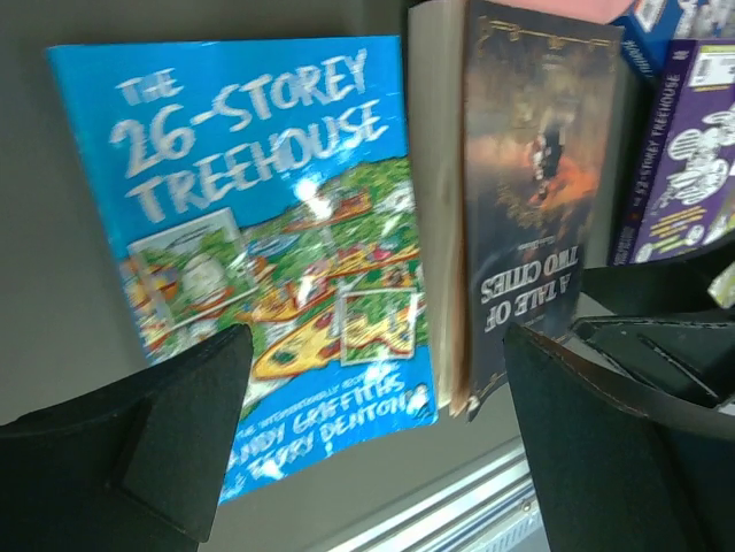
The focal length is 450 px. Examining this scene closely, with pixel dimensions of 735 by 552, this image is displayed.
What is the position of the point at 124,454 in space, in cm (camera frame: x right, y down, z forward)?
(-4.3, 3.1, 7.6)

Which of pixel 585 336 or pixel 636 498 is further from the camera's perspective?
pixel 585 336

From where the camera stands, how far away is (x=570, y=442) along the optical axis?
9.7 centimetres

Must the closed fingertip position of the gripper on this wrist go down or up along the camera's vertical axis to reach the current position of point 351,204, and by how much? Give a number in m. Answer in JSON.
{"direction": "up", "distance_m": 0.053}

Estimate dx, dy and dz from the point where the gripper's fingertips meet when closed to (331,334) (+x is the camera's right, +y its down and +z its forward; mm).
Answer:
(-22, 9, 72)

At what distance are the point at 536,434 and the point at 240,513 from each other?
202 mm

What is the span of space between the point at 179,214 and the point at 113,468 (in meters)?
0.116

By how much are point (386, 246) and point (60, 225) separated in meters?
0.135

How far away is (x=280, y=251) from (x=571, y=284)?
8.52 inches

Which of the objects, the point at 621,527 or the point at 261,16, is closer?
the point at 621,527

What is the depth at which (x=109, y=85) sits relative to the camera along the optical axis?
5.79 inches

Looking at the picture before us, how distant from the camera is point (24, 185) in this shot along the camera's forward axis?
157 mm

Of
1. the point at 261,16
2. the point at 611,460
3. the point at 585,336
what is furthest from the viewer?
the point at 585,336

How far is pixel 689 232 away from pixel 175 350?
0.495m

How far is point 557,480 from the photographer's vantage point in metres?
0.105

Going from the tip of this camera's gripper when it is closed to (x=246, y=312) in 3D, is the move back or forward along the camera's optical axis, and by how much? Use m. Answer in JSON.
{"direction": "forward", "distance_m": 0.047}

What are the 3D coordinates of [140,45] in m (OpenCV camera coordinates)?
(-0.078, -0.078, 0.149)

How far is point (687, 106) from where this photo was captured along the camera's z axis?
1.175ft

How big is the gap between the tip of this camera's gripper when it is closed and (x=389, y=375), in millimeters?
94

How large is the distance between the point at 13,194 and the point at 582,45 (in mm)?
279

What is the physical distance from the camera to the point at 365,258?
0.720ft

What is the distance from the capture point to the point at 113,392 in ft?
0.293

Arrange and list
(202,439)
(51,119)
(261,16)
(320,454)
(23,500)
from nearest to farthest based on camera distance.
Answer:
(23,500)
(202,439)
(51,119)
(261,16)
(320,454)

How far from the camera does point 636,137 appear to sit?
39.7cm

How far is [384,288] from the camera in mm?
226

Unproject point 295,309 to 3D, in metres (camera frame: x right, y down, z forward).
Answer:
(-0.036, 0.015, 0.208)

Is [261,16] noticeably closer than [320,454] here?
Yes
